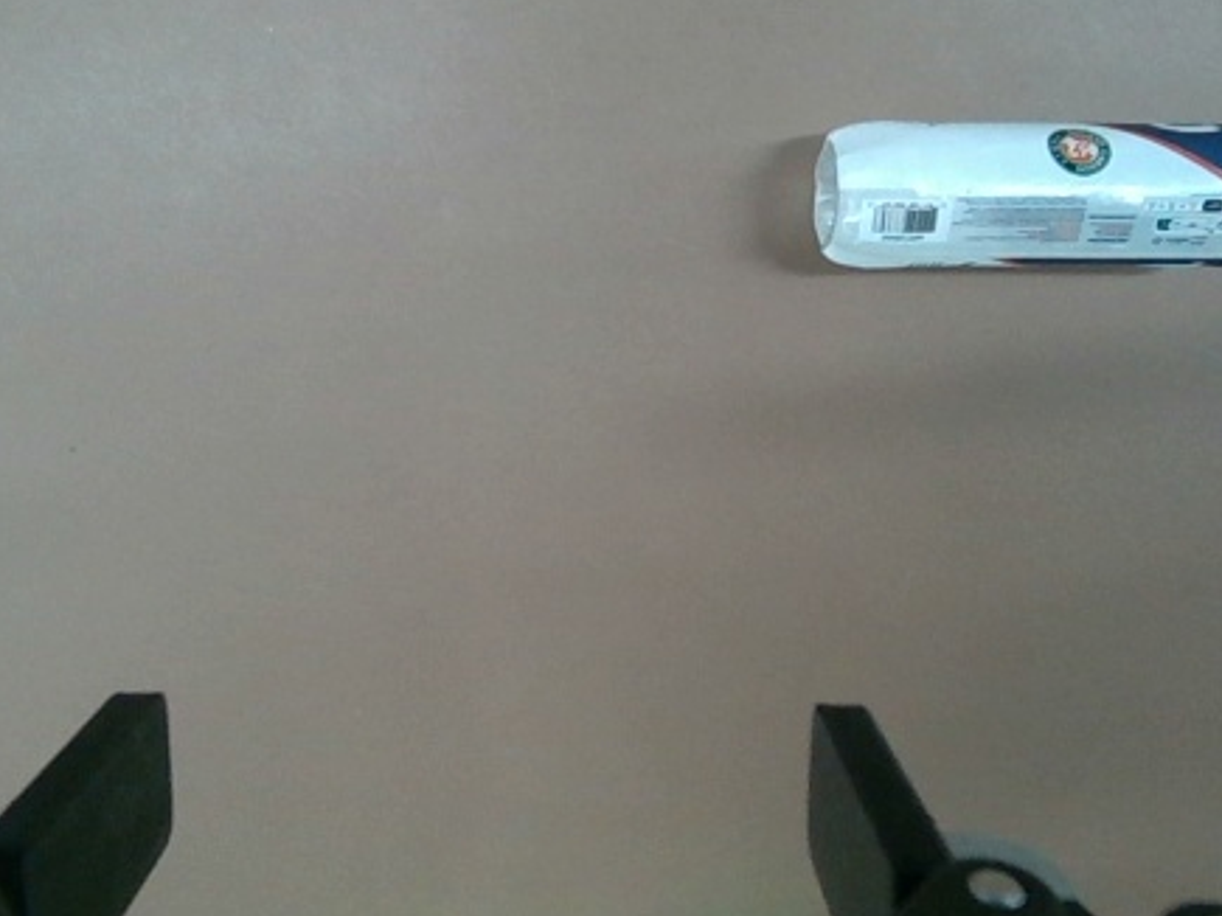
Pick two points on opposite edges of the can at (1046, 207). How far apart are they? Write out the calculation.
Physical span ~ 6.8 cm
Opposite edges: (1046, 125), (1046, 262)
Apparent span = 262 - 125 = 137 px
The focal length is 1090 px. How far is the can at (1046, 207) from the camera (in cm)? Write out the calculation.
Depth = focal length * physical span / apparent span = 1090 * 6.8 / 137 = 54.1 cm
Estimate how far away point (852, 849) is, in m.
0.129
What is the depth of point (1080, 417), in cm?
62.5
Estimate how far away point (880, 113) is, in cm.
59.7
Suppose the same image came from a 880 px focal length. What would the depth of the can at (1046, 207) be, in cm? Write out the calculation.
Depth = focal length * physical span / apparent span = 880 * 6.8 / 137 = 43.7 cm
